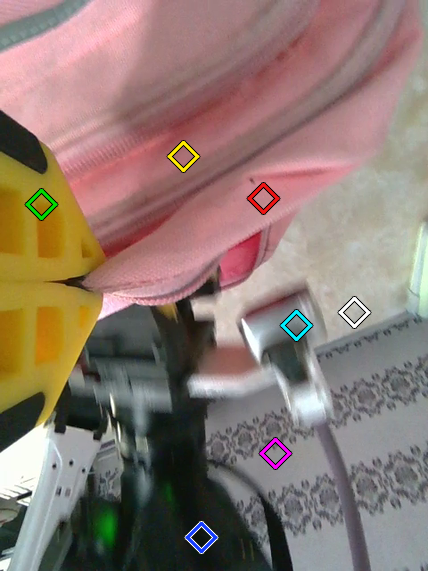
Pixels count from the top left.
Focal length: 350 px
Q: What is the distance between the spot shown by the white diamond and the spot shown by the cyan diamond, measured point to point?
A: approximately 18.2 inches
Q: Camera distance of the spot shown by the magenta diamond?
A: approximately 25.0 inches
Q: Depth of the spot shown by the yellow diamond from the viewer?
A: approximately 4.4 inches
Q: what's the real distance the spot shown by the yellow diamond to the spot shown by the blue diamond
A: approximately 6.4 inches
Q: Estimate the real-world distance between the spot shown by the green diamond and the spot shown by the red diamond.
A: approximately 2.3 inches
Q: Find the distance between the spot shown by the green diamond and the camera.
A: approximately 2.6 inches
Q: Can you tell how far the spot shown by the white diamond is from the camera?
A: approximately 23.1 inches
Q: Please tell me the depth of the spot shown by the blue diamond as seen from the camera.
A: approximately 6.2 inches
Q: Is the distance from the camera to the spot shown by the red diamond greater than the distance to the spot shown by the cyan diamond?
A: no
